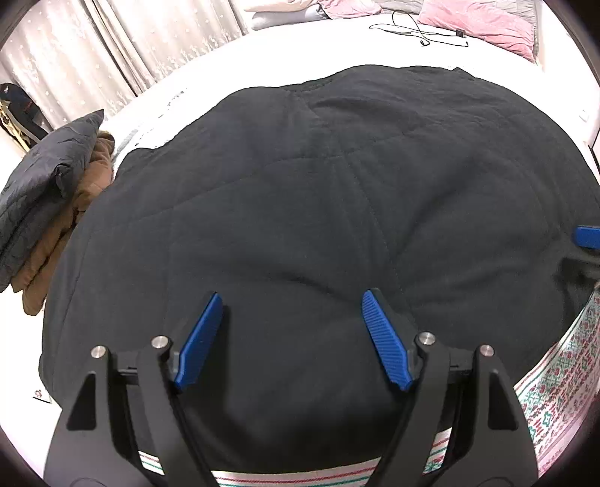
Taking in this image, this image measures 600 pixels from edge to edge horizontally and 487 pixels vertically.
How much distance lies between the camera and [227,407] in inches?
3.79

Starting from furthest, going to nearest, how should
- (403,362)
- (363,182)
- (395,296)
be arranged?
1. (363,182)
2. (395,296)
3. (403,362)

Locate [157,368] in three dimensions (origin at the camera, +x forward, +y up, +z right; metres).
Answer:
(0.059, -0.044, -0.045)

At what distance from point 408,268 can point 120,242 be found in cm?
24.1

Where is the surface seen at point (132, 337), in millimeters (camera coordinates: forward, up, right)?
(126, -72, -114)

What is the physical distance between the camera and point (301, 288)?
0.125 m

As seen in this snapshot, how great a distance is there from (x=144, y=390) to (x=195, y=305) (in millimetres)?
85

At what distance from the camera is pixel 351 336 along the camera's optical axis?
105 millimetres

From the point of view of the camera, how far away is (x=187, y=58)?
152.0cm

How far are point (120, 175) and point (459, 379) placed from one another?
1.089ft

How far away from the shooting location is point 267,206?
161 mm

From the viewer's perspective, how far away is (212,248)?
0.502ft

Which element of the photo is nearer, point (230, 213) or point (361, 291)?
point (361, 291)

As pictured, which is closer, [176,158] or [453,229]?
[453,229]

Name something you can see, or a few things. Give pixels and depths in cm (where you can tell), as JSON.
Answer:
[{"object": "large black garment", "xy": [330, 195], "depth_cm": 15.5}, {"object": "cable", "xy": [419, 32]}]

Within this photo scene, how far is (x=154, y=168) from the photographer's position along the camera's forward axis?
198 millimetres

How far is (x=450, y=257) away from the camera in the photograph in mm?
113

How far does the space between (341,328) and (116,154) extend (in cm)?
60.5
